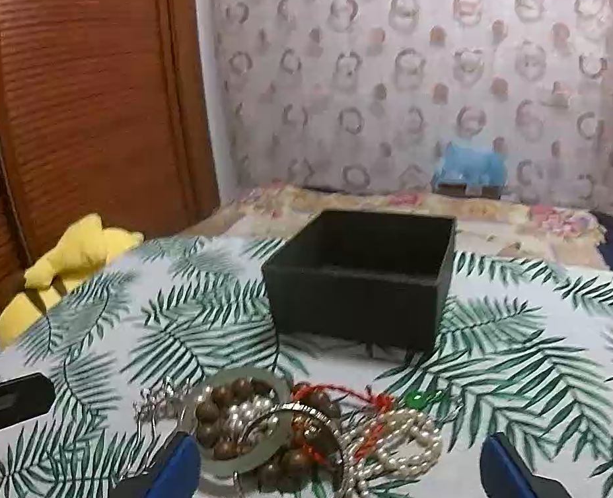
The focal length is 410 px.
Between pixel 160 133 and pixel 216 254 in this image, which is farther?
pixel 160 133

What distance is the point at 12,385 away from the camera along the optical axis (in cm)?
13.0

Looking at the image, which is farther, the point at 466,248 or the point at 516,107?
the point at 516,107

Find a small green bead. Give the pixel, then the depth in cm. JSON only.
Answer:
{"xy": [415, 397], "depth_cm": 23.3}

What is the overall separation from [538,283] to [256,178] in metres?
2.280

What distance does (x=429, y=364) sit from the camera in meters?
0.261

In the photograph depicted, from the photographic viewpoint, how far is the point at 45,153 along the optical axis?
0.916 m

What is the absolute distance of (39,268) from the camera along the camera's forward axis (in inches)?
26.64

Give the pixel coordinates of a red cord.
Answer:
(342, 395)

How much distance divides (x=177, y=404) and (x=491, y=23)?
215.4 cm

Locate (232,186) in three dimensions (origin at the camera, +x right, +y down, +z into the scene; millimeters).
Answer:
(-474, -412, 2598)

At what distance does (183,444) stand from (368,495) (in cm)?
12.0

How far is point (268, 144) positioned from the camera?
93.86 inches

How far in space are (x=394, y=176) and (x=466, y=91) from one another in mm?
623

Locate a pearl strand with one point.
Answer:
(401,438)

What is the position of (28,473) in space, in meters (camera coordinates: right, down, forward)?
(-0.199, 0.139, 0.200)

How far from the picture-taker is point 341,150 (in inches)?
88.10

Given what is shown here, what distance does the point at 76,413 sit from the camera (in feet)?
0.836

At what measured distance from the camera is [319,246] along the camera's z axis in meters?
0.383

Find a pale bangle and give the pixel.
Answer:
(244, 425)

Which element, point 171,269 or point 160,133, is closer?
point 171,269
